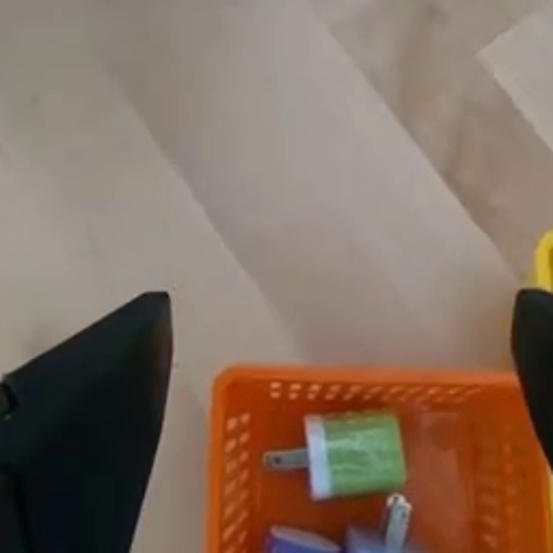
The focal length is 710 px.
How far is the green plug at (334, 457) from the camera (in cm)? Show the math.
Actual size ≈ 2.7 cm
Endpoints: (330, 415), (338, 495)
Apparent size = √((338 - 330)² + (495 - 415)²) = 80 px
Depth = focal length × actual size / apparent size = 710 × 2.7 / 80 = 24.0 cm
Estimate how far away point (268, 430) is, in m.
0.283
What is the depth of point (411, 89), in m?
0.316
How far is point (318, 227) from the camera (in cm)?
30.2
